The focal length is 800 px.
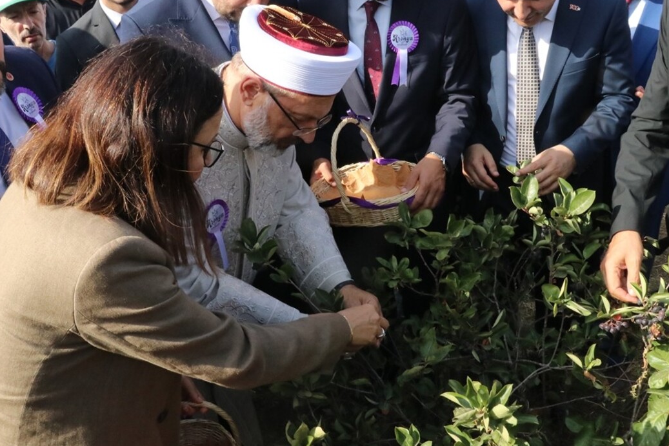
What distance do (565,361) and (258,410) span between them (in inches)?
51.9

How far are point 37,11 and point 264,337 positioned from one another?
12.9ft

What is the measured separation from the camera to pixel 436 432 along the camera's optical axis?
250 centimetres

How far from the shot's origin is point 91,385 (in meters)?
1.97

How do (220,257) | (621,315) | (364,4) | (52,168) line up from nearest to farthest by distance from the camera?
(52,168)
(621,315)
(220,257)
(364,4)

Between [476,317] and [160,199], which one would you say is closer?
[160,199]

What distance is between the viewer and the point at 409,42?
149 inches

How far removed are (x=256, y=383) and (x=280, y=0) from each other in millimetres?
2402

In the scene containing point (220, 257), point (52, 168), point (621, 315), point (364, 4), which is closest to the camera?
point (52, 168)

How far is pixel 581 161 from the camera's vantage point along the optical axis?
3.54 meters

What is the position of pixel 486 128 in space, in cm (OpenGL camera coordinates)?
(73, 46, -384)

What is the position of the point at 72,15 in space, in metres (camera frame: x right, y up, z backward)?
(-1.95, 1.55, -6.07)

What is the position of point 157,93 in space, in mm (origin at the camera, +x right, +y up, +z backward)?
(-422, 307, -1925)

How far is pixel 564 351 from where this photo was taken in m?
2.61

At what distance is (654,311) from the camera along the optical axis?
2203 millimetres

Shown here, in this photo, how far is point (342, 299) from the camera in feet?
8.67

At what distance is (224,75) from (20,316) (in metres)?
1.26

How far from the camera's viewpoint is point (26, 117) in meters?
3.23

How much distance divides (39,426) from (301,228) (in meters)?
1.28

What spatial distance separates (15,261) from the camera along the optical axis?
74.1 inches

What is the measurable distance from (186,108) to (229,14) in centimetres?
185

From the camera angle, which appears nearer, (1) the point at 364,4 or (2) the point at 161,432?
(2) the point at 161,432
